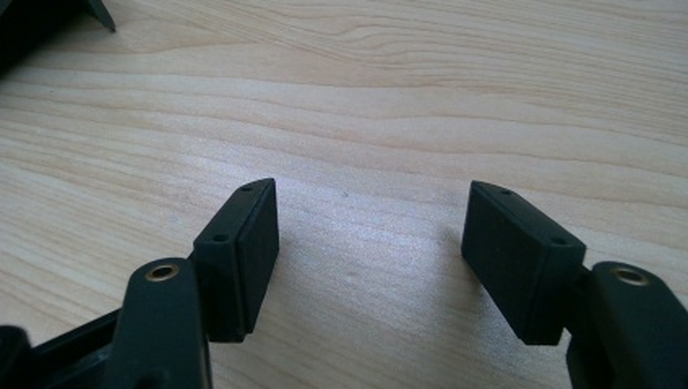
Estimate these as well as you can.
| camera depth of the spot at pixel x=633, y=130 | 128mm |
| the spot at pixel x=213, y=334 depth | 68mm |
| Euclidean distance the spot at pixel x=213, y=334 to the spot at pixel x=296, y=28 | 135mm |
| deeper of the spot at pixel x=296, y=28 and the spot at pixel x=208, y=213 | The spot at pixel x=296, y=28 |
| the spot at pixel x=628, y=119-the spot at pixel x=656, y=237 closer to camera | The spot at pixel x=656, y=237 |
